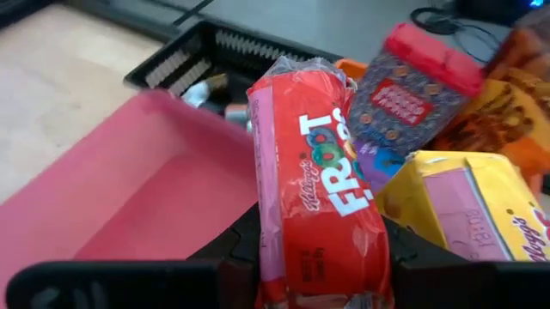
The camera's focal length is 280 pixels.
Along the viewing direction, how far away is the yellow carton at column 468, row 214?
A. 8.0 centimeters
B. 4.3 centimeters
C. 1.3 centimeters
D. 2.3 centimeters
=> A
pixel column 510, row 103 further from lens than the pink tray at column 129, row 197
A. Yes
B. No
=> B
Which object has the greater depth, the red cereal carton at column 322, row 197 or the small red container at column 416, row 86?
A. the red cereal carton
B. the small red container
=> B
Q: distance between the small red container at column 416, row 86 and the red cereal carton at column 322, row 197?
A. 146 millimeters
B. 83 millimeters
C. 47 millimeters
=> A
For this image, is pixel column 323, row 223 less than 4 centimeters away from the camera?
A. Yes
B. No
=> B
